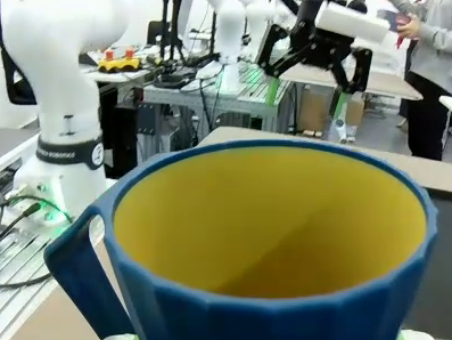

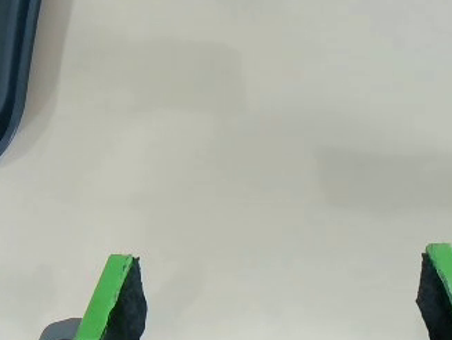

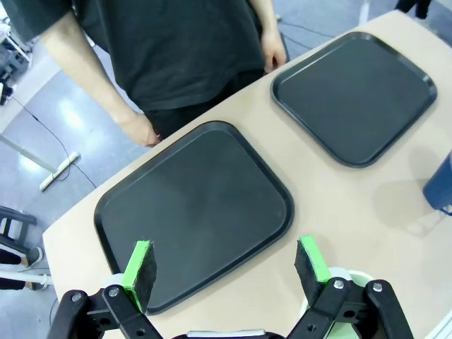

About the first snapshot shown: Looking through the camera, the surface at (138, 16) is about 3.85 m away.
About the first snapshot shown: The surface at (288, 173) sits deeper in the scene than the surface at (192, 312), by 0.06 m.
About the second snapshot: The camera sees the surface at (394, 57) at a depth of 0.24 m.
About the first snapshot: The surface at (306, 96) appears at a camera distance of 3.44 m.
